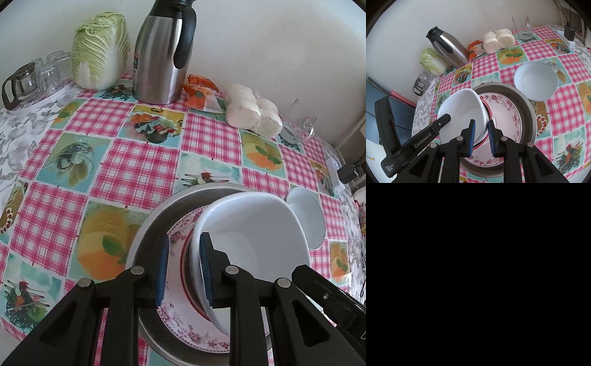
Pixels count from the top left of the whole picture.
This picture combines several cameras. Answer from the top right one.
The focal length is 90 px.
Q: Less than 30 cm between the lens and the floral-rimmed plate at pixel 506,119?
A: yes
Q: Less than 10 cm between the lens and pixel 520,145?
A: yes
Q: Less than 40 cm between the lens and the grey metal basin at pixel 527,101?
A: yes
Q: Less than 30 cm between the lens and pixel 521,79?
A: yes
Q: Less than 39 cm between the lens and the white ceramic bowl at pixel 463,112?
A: yes
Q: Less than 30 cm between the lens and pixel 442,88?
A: no
